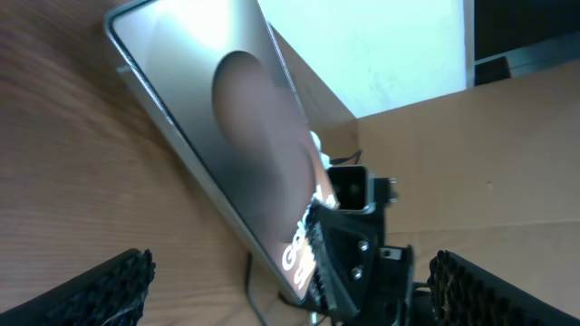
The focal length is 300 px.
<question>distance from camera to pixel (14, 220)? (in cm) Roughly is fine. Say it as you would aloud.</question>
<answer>twenty-two centimetres</answer>
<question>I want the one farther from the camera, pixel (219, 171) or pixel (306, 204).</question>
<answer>pixel (306, 204)</answer>
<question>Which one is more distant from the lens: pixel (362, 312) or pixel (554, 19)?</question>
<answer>pixel (554, 19)</answer>
